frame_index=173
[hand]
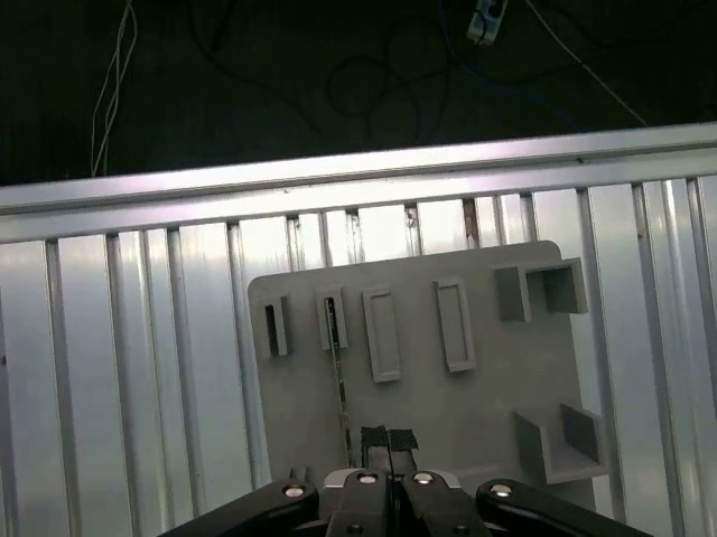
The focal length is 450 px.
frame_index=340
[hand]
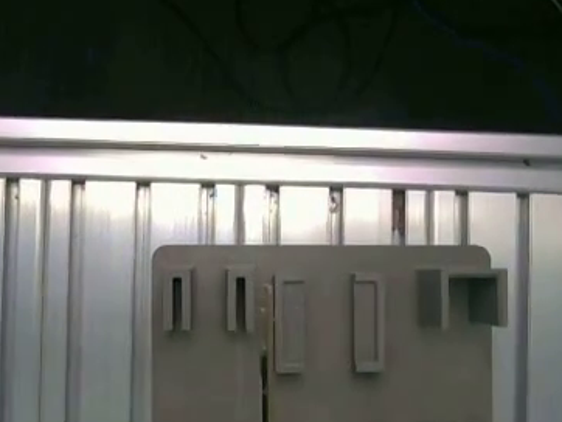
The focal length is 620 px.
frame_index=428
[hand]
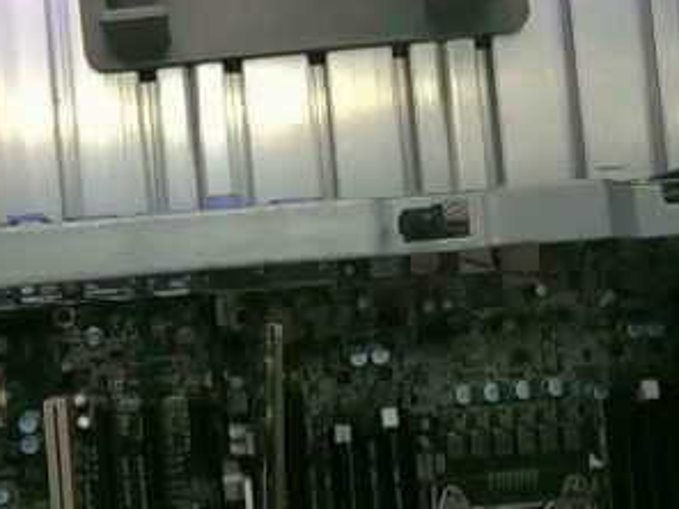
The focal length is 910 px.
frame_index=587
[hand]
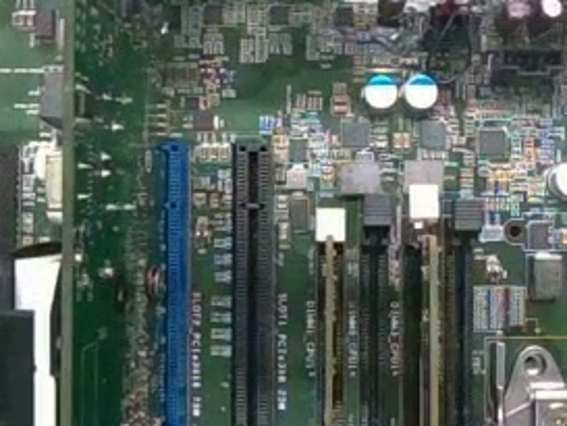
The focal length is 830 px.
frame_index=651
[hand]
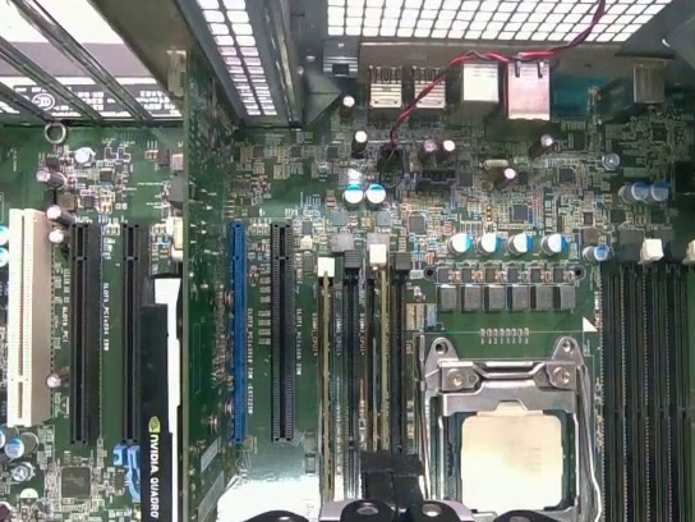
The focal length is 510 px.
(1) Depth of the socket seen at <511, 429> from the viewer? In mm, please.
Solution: 208 millimetres.
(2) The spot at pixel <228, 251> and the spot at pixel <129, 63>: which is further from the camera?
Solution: The spot at pixel <228, 251>.
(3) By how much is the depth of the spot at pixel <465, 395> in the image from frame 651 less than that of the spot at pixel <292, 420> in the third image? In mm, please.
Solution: 184 millimetres.
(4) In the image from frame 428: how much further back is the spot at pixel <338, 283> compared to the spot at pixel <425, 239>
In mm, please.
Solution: 146 millimetres.
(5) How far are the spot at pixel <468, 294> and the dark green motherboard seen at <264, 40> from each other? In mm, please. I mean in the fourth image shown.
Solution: 78 millimetres.
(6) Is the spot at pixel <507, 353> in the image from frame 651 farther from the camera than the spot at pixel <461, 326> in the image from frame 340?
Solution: No.
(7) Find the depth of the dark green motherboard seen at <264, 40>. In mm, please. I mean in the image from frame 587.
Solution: 201 millimetres.
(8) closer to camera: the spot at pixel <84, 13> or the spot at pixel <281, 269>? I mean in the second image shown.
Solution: The spot at pixel <281, 269>.
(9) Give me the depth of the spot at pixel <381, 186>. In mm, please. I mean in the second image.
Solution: 395 millimetres.
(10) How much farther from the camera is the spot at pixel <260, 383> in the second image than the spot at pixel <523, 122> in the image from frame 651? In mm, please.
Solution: 159 millimetres.
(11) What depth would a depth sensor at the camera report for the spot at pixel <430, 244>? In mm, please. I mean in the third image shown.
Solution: 259 millimetres.
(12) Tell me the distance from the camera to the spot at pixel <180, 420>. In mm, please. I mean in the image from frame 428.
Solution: 390 millimetres.
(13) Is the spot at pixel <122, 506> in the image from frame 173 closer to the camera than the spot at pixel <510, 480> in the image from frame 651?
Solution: No.
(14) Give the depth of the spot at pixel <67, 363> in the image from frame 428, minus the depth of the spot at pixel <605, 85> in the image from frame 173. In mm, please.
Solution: -792 millimetres.
